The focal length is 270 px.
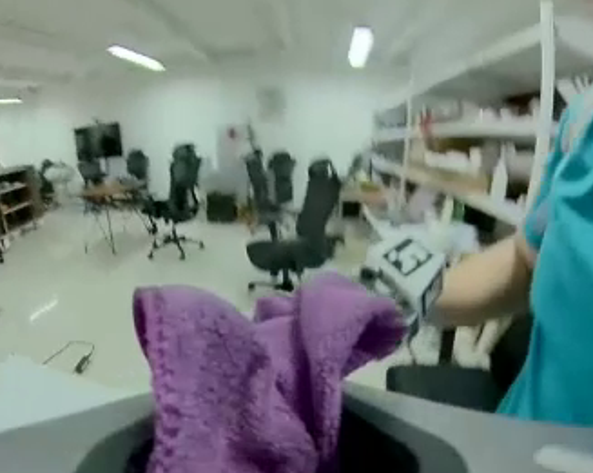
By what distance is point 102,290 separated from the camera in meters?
2.137

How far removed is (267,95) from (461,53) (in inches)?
118.14

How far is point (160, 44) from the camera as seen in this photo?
336.9 centimetres

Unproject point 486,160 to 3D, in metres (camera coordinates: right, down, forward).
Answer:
(1.240, -0.494, 1.611)

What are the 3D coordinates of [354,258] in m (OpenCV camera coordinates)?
(0.710, 0.261, 3.333)

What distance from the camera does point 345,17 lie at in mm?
3094

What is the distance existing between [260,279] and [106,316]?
1.469m

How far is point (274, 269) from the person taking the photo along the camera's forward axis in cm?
201.9

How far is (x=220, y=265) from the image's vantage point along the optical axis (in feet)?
9.546

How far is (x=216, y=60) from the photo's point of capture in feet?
13.707

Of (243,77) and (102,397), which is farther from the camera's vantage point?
(243,77)

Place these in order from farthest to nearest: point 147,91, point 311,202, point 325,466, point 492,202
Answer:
1. point 147,91
2. point 311,202
3. point 492,202
4. point 325,466

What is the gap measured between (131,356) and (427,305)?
183.7 centimetres

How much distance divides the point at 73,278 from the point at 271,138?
365.7 cm

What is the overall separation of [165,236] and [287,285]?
194.7 cm

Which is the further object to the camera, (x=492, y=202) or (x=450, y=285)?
(x=492, y=202)

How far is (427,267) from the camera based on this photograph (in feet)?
1.039

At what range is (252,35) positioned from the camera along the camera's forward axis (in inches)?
142.68

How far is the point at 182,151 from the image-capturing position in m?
2.667

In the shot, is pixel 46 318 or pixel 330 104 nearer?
pixel 46 318

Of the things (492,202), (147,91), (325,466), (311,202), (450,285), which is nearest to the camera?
(325,466)

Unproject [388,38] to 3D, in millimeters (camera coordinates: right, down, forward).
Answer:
(1479, -2988, 3652)

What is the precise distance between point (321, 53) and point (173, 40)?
2421mm
